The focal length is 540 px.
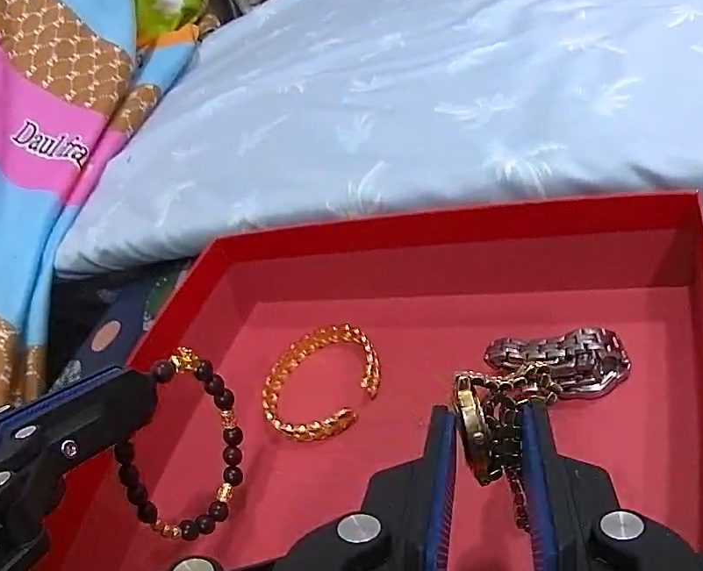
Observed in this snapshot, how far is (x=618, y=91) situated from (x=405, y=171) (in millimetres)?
131

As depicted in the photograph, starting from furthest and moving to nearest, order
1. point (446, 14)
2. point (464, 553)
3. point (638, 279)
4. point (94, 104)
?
point (94, 104) → point (446, 14) → point (638, 279) → point (464, 553)

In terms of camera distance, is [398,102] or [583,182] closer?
[583,182]

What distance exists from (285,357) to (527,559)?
5.92 inches

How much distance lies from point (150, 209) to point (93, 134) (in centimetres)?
22.8

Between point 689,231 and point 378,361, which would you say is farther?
point 378,361

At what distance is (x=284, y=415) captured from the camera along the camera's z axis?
0.242m

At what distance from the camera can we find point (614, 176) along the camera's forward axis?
0.220m

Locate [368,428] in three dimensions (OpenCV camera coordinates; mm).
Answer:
(5, 58, 218)

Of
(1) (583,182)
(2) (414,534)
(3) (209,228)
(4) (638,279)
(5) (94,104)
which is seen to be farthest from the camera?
(5) (94,104)

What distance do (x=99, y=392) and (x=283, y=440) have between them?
0.102 m

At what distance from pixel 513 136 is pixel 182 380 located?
0.212m

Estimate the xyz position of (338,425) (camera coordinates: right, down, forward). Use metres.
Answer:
(-0.007, 0.058, 0.222)

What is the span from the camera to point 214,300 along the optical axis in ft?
0.954

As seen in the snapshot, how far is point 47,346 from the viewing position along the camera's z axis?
1.396 feet

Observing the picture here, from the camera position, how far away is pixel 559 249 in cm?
20.9

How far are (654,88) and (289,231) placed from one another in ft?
0.707

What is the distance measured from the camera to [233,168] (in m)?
0.384

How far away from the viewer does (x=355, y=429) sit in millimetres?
220

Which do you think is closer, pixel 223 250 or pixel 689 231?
pixel 689 231

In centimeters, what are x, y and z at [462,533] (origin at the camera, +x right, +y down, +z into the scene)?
(3.4, 8.4, 16.8)

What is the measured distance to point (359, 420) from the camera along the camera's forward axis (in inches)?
8.75

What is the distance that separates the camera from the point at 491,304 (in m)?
0.234
